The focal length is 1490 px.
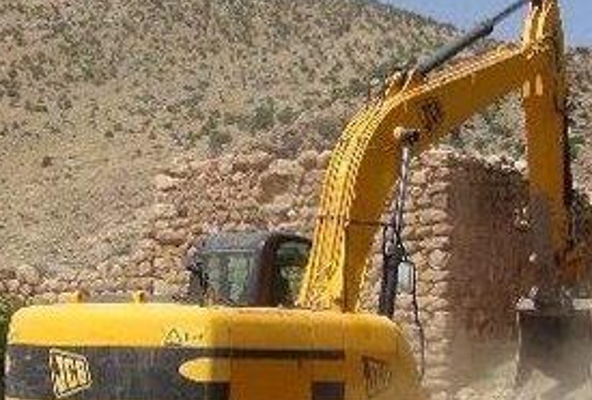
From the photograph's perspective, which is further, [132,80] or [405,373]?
[132,80]

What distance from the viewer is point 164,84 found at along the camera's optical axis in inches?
1995

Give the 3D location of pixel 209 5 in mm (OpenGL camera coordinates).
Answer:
(-3426, 7735, -59821)

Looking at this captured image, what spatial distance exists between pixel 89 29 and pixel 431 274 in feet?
144

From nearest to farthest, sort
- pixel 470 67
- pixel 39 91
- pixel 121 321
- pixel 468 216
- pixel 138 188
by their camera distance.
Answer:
pixel 121 321 < pixel 470 67 < pixel 468 216 < pixel 138 188 < pixel 39 91

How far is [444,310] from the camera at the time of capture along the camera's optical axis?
15931 millimetres

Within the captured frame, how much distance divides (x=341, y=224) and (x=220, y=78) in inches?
1539

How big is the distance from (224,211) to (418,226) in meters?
2.86

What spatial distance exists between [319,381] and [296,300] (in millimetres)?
1102

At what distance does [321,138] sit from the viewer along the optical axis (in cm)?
3005

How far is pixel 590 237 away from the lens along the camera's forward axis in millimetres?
19340

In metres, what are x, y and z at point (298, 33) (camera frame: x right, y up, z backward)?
(0.08, 6.03, -54.42)

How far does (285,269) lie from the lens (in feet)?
38.8

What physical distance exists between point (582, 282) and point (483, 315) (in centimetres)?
259

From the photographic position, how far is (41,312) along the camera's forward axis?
35.5 ft

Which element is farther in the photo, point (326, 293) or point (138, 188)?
point (138, 188)

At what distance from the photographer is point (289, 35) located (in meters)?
54.4

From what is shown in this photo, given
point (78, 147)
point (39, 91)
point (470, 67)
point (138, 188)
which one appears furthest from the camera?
point (39, 91)

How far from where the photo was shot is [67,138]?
45.1 meters

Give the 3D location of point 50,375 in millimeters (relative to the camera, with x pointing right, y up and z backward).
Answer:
(-1753, -1252, -10581)

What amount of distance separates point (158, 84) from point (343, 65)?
21.4 feet

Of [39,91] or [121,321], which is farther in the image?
[39,91]

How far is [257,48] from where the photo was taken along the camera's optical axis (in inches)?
2104
